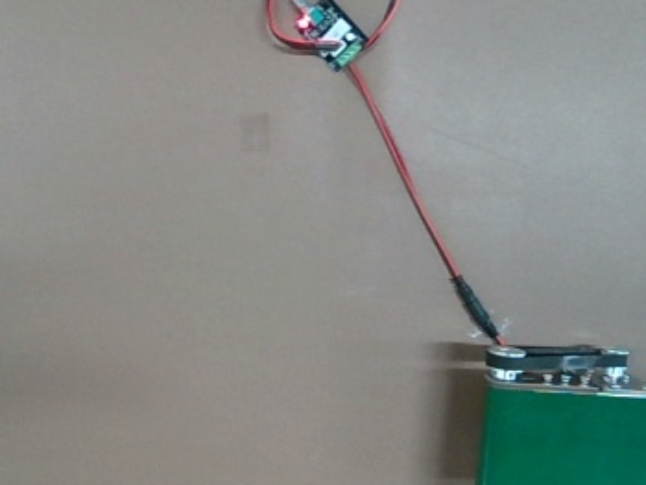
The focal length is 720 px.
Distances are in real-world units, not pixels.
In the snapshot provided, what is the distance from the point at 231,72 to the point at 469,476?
1.279ft

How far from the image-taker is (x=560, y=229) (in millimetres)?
608

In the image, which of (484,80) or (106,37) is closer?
(106,37)

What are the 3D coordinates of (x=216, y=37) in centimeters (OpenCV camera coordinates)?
(-8.3, -15.9, 55.3)

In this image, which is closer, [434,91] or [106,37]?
[106,37]

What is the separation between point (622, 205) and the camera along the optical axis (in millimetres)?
613

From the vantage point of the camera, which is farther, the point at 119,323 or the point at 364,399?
the point at 364,399

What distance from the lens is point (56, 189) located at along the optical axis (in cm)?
54.5

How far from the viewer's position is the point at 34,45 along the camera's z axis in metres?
0.532

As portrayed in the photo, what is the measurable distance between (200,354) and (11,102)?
24.9cm

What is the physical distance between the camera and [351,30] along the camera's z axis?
1.831 ft

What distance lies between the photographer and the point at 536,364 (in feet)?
1.806

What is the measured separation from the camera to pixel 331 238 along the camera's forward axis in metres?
0.581

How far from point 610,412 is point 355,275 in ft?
0.704

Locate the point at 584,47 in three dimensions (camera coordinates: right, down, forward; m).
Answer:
(0.205, -0.155, 0.596)

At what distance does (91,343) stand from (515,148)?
1.234 feet

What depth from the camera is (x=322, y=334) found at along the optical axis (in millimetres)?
588

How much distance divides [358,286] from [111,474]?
257 millimetres

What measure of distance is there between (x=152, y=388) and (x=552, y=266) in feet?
1.125

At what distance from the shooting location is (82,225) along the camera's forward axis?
550 mm

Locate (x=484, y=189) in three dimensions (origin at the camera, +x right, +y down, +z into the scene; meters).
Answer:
(0.128, -0.043, 0.595)
